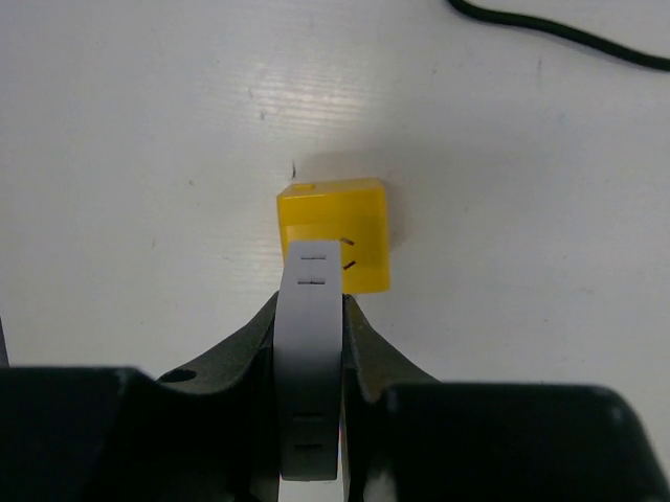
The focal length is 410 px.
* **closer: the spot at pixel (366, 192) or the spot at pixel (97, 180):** The spot at pixel (366, 192)
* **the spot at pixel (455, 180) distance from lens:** 27.1 centimetres
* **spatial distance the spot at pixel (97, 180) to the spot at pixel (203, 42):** 11.7 centimetres
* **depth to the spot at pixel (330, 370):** 8.0 centimetres
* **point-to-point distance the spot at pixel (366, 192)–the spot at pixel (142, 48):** 17.2 centimetres
